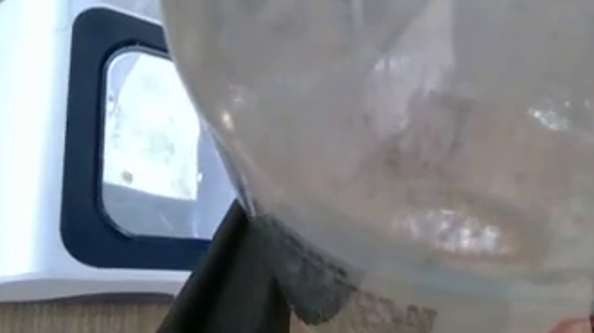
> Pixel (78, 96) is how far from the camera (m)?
Looks like 0.193 m.
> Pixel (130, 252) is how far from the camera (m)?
Looks like 0.189 m.
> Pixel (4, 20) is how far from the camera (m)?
Looks like 0.205 m.
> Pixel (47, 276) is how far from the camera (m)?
Looks like 0.174 m.
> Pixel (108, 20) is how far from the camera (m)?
Looks like 0.206 m.
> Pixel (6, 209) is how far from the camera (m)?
Looks like 0.181 m.
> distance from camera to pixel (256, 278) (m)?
Close to 0.092 m.
